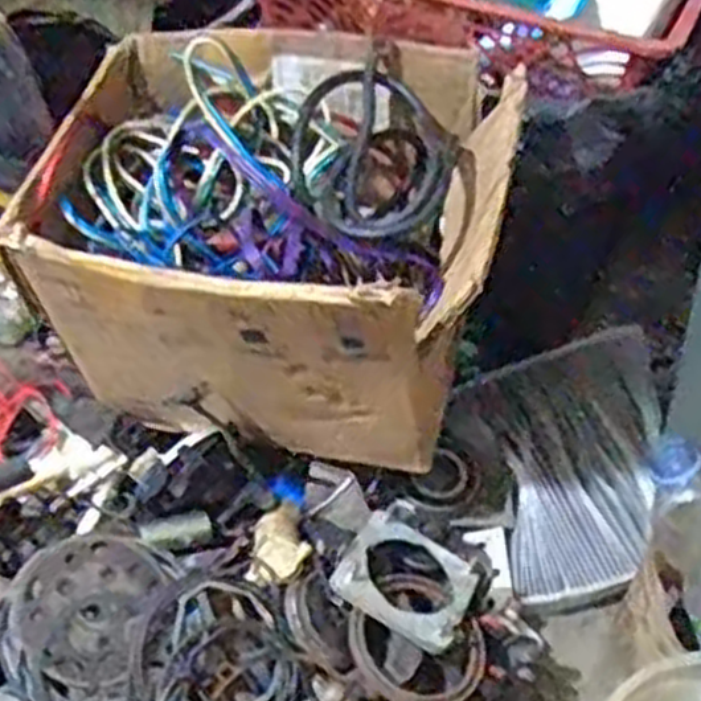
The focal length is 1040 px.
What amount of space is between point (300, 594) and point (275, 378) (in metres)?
0.14

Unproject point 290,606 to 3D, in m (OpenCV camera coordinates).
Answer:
(-0.039, 0.166, 0.660)

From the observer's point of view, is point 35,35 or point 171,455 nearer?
point 171,455

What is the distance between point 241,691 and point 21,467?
0.698ft

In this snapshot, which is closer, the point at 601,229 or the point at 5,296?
the point at 601,229

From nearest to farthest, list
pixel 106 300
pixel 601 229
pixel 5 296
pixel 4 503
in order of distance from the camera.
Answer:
pixel 106 300, pixel 4 503, pixel 601 229, pixel 5 296

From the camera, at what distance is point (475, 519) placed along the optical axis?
816mm

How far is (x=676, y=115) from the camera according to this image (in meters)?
0.78

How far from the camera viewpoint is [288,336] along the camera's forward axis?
634mm

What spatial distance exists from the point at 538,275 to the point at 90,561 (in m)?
0.40

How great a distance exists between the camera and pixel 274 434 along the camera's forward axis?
74.7 centimetres

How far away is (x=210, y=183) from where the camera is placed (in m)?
0.73

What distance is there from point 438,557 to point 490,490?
0.415 feet

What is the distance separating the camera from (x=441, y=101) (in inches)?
29.27

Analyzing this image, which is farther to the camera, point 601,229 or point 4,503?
point 601,229

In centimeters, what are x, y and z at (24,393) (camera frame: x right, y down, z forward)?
(-25.6, 3.4, 81.5)

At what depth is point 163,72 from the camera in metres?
0.77

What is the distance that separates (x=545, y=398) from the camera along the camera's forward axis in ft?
2.78

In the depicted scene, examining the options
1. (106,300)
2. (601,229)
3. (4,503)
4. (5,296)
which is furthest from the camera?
(5,296)

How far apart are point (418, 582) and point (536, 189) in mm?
306

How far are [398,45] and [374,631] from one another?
0.40 metres

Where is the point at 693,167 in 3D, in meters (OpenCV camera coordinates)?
(0.259, -0.137, 0.800)

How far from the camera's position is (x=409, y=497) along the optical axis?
81.1 centimetres
